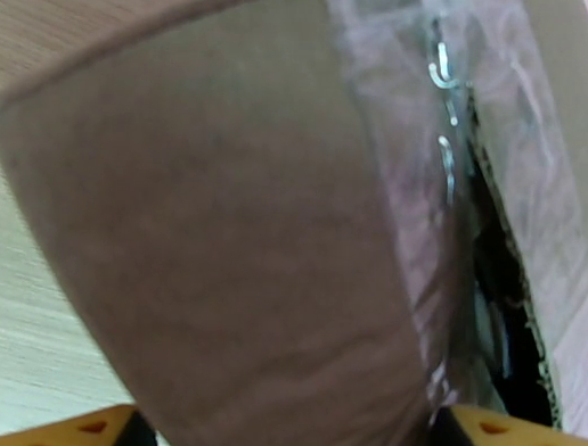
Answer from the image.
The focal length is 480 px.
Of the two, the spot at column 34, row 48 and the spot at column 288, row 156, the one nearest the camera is the spot at column 288, row 156.
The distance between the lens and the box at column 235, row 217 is 2.7 inches.
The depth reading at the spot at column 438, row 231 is 3.4 inches.
